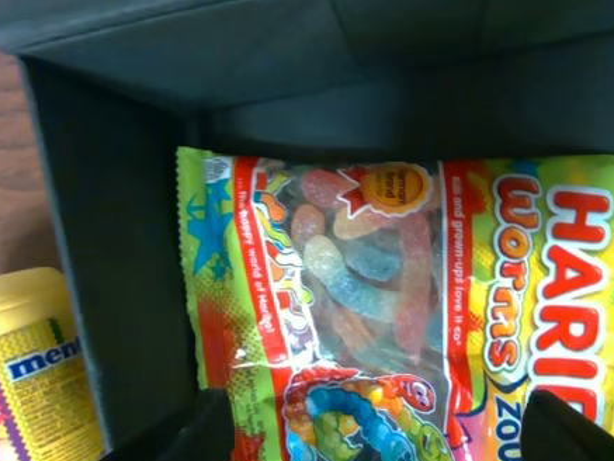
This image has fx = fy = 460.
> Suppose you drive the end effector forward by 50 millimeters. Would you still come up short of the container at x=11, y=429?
no
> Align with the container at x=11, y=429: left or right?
left
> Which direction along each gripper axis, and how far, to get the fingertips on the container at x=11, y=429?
121 millimeters to the left, 47 millimeters down, 38 millimeters forward
